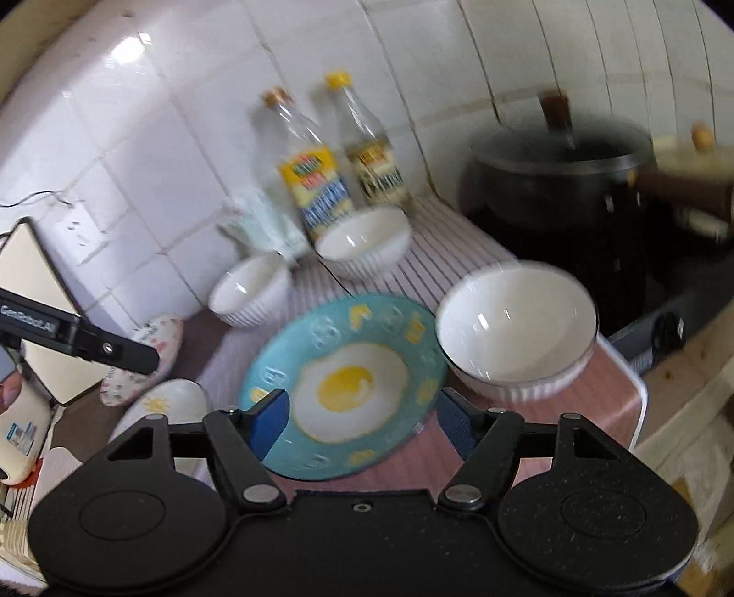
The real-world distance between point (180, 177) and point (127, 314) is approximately 28.9 cm.
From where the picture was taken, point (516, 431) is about 8.0 cm away.
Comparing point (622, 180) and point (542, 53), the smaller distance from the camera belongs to point (622, 180).
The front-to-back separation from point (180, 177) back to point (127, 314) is 11.2 cm.
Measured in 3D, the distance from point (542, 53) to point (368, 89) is 32.4 cm.
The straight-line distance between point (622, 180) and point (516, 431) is 31.5 cm.
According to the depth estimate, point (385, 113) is 43.3 cm from the camera.
